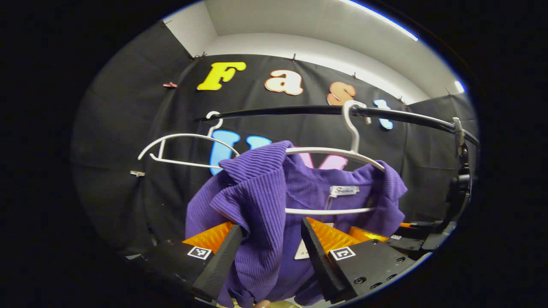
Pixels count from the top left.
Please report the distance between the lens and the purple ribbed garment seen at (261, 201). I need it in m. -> 0.119 meters
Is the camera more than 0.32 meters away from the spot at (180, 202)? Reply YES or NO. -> YES
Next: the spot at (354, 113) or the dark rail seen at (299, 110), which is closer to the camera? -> the spot at (354, 113)
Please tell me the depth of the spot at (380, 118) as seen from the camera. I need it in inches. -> 5.9 inches
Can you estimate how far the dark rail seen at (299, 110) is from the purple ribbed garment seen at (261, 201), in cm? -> 17.9 centimeters
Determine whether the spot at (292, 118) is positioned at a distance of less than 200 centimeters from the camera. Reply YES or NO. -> YES
